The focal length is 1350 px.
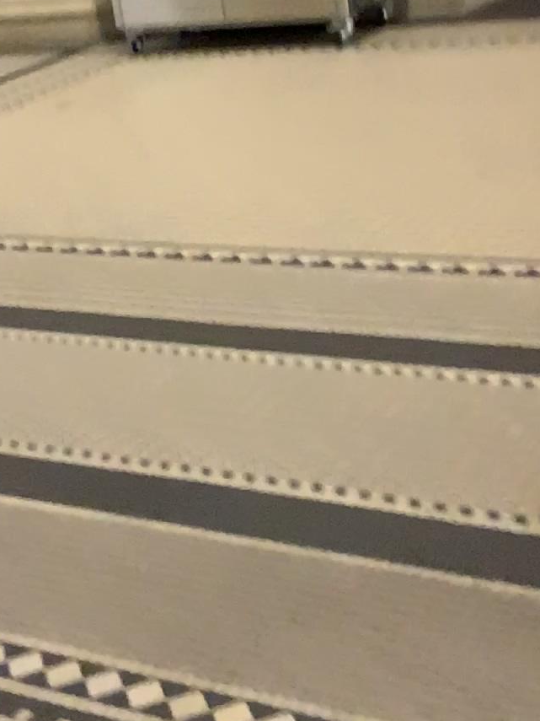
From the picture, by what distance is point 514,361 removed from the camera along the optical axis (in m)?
2.43

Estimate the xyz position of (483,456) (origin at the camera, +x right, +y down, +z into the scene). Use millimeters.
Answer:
(329, 145, 2128)

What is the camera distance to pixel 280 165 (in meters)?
3.82

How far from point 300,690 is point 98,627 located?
0.32m

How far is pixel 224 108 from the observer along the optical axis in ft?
15.3

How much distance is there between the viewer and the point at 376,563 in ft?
6.26

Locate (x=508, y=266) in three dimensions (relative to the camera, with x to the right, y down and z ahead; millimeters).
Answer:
(504, -199, 2864)

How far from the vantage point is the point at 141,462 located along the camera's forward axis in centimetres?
225

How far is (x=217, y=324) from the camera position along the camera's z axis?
9.16ft

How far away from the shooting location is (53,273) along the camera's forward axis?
323 cm

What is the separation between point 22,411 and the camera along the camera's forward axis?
2499 mm

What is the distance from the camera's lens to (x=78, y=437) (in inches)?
93.4

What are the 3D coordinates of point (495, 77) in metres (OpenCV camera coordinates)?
(0.78, -0.98, 4.61)
